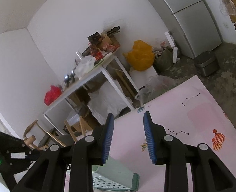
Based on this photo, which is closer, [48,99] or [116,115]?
[48,99]

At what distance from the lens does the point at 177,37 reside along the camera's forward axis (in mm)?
1519

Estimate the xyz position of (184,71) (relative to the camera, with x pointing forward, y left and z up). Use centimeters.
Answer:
(140.0, -88.7, 31.7)

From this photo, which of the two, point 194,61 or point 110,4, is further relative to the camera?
point 110,4

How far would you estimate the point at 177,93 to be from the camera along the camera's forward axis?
1.417 ft

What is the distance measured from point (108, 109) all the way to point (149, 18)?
1.604 m

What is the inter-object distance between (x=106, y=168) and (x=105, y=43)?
1734 mm

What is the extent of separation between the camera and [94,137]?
0.272ft

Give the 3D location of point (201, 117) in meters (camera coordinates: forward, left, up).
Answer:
(0.274, -0.234, -0.067)

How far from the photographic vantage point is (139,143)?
36.4cm

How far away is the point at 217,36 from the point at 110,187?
200.3 cm

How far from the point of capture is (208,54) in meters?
0.958

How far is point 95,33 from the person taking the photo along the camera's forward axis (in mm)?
1646

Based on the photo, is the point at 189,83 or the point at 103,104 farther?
the point at 103,104

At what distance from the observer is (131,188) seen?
0.738ft

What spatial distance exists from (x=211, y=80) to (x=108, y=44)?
4.740ft

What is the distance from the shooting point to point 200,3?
3.033 feet

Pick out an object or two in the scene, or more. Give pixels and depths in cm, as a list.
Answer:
- grey fridge (177,7): 104.2 cm
- cluttered white side table (94,75): 96.0 cm
- small bin (206,63): 92.1 cm
- holder (115,176): 21.0 cm
